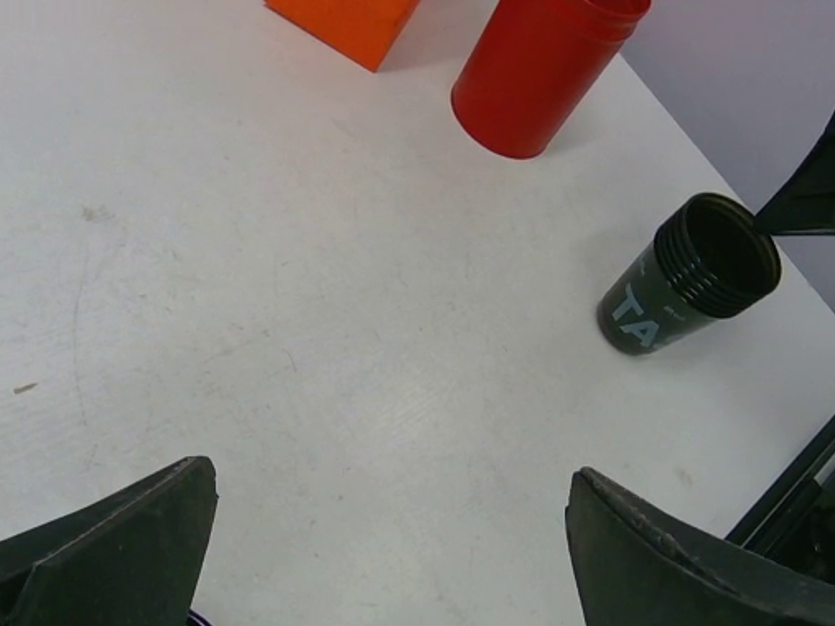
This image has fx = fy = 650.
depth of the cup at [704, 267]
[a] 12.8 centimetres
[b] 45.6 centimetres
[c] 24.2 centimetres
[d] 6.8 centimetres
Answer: [b] 45.6 centimetres
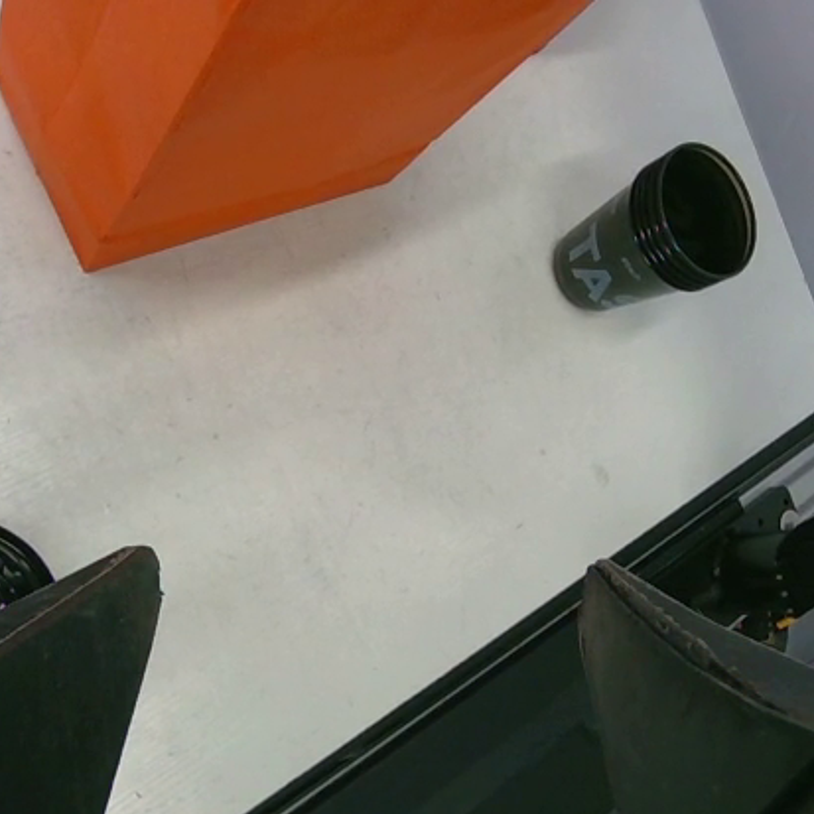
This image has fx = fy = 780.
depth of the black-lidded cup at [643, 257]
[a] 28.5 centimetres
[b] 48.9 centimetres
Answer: [b] 48.9 centimetres
